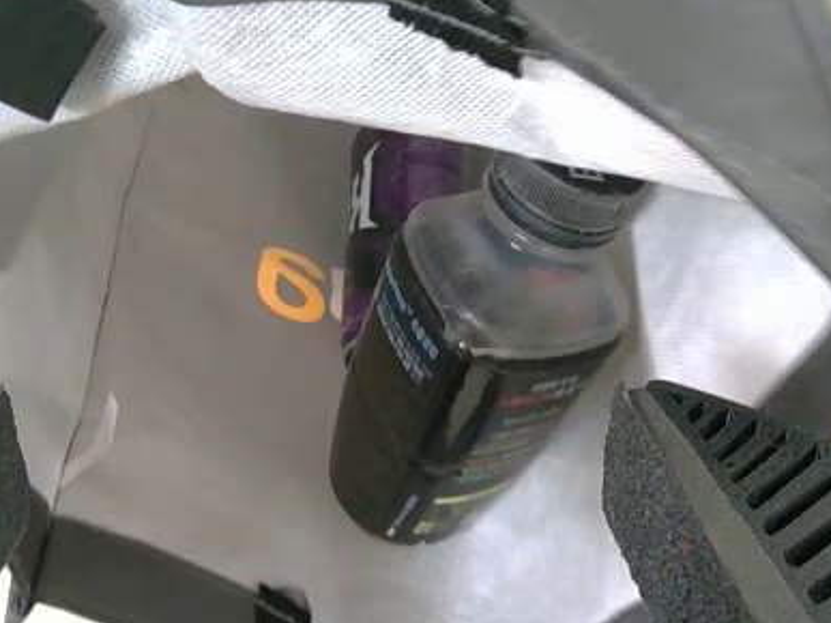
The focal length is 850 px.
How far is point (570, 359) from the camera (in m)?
0.245
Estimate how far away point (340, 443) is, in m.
0.315
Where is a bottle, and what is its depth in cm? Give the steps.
Position in the image: (471, 381)
Edge pixels: (369, 305), (583, 388)
Size in the image = √((583 - 369)² + (388 - 305)²) = 230 px
Physical size ≈ 7.2 cm
Depth = focal length · physical size / size in the image = 850 · 7.2 / 230 = 26.6 cm
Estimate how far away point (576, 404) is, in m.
0.282
